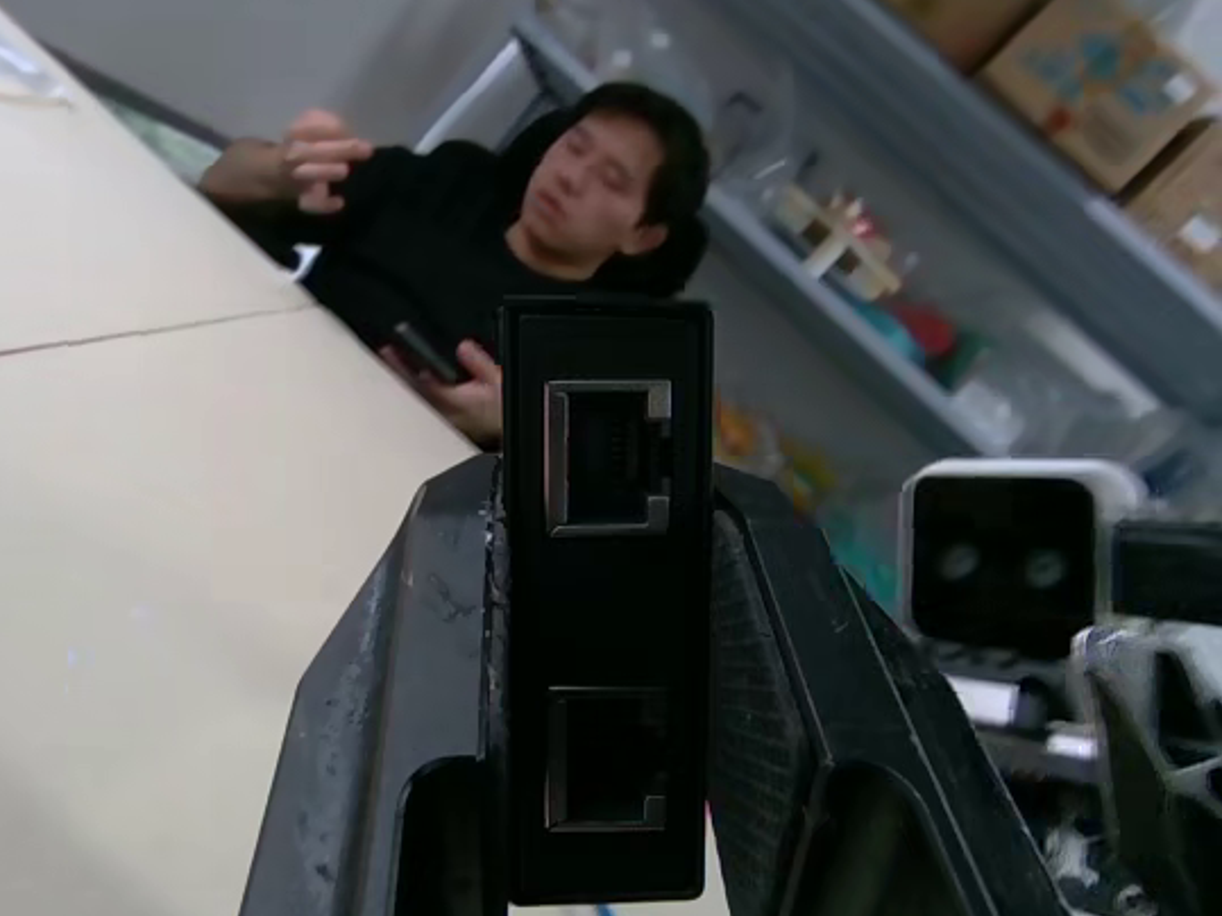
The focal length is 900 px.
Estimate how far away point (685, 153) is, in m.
1.037
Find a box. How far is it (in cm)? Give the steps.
Position in the image: (604, 556)
Edges: (607, 302), (607, 901)
Size in the image = 901 - 302 = 599 px
Real size ~ 5.5 cm
Distance from the camera = focal length * real size / size in the image = 900 * 5.5 / 599 = 8.3 cm
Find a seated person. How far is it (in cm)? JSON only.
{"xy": [563, 214], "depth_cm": 103.0}
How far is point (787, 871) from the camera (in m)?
0.063
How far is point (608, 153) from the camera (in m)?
1.018
